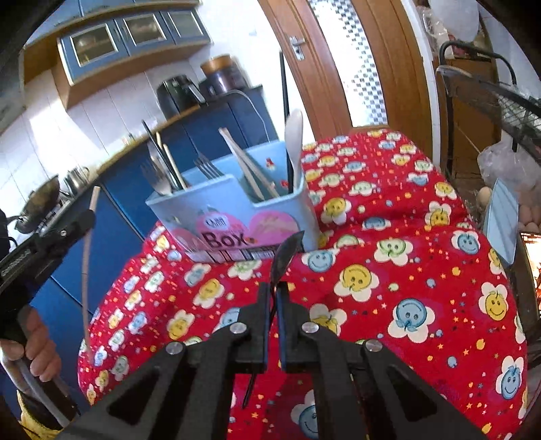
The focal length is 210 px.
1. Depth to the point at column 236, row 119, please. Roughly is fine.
1104 millimeters
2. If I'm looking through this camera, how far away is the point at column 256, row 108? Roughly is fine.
1245 millimeters
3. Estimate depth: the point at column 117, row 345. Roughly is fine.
208 millimeters
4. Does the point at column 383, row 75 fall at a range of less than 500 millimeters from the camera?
no
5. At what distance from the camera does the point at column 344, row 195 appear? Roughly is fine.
262 millimeters
